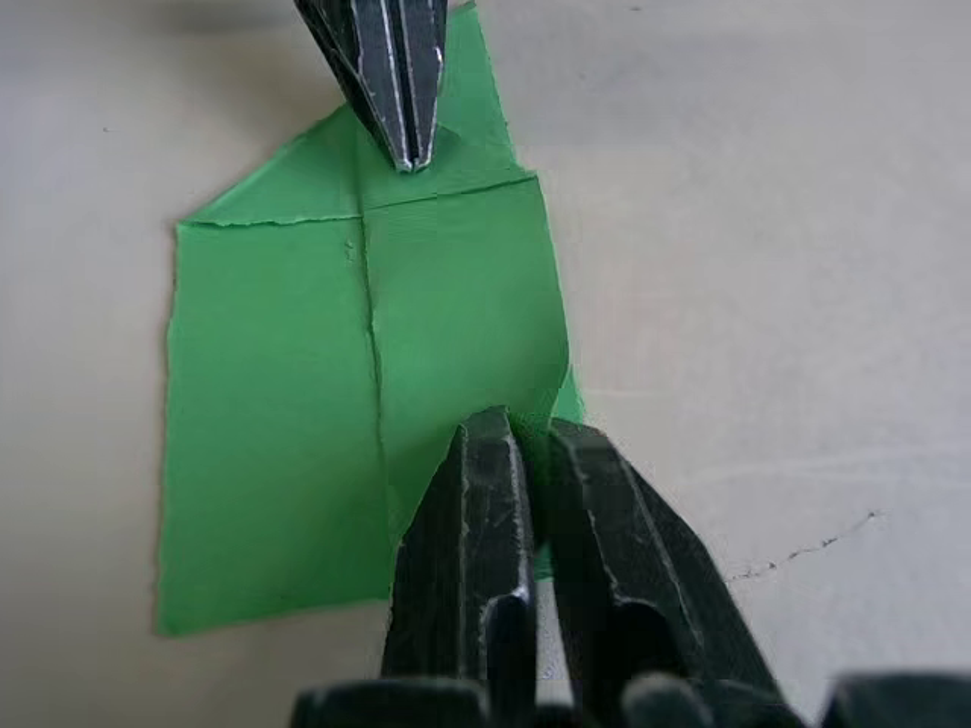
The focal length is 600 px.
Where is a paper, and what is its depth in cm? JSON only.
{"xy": [361, 304], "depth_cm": 11.5}
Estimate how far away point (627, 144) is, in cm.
14.0
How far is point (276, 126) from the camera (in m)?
0.133
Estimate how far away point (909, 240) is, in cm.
13.6
